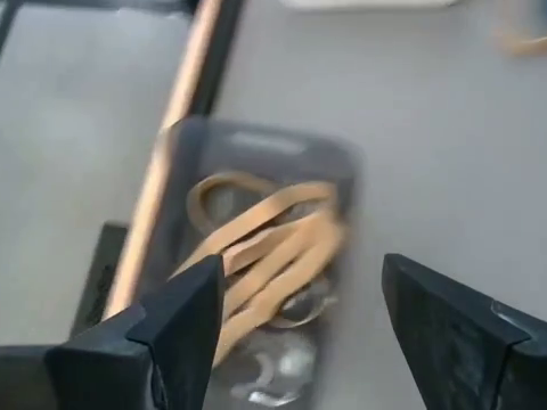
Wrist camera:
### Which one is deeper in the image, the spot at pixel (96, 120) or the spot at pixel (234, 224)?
the spot at pixel (96, 120)

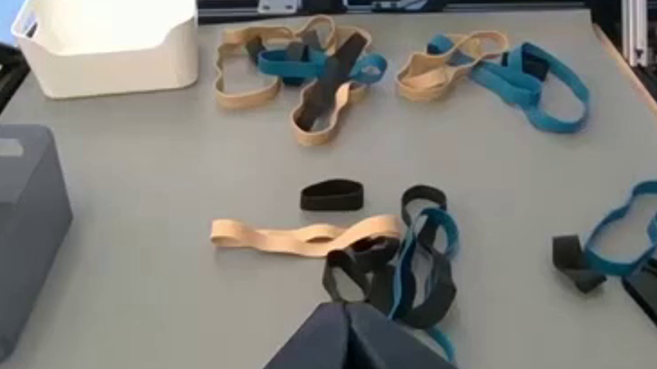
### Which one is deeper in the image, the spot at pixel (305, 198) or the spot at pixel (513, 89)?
the spot at pixel (513, 89)

